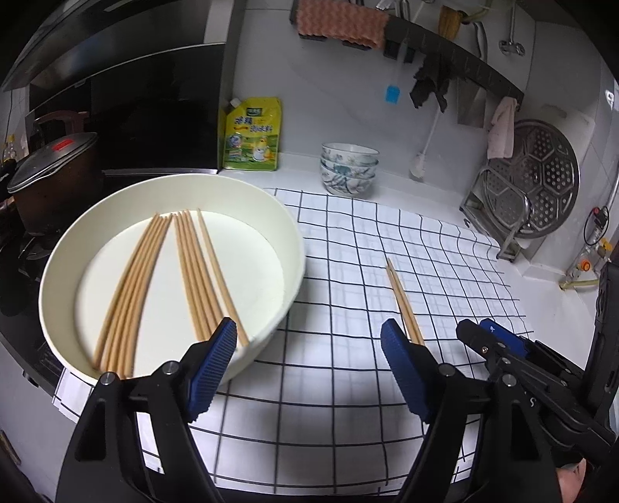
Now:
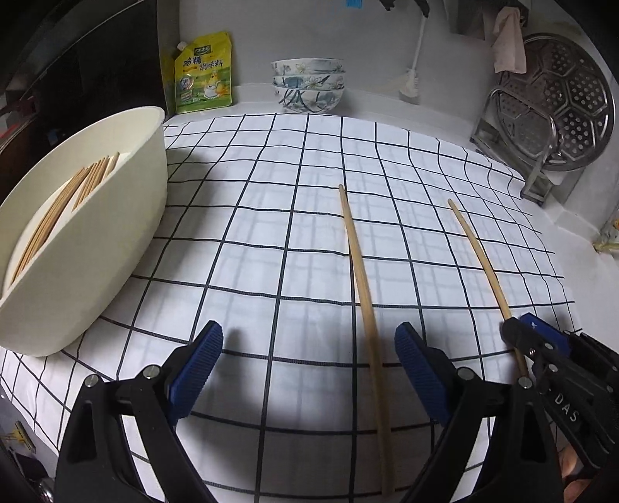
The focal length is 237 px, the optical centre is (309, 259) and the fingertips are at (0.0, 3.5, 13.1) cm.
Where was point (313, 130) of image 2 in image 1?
[356, 213]
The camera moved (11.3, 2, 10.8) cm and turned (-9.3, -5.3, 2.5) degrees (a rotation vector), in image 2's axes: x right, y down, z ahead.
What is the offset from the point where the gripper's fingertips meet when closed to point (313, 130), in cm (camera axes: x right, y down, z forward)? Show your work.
Same point in image 1: (356, 213)
Lens distortion: noticeable, but triangulation still works here
Without the rotation = (356, 213) rotated by (9.3, 5.3, -2.5) degrees = (379, 167)
Disparity in x = 379 − 313 = 66 px
Pixels from centre = 379 − 309 = 70 px
Depth = (focal length × move right − pixels from centre × move ahead) / disparity = (237 × 11.3 − 70 × 10.8) / 66 = (2678.1 − 756) / 66 = 1922.1 / 66 = 29.1 cm
Right of the camera ≈ 0.6 cm
Down from the camera ≈ -17.8 cm
Offset = (right, down, depth) − fingertips = (0.6, -17.8, 29.1) − (0.0, 3.5, 13.1) = (0.6, -21.3, 16.0) cm
Between the fingers? no
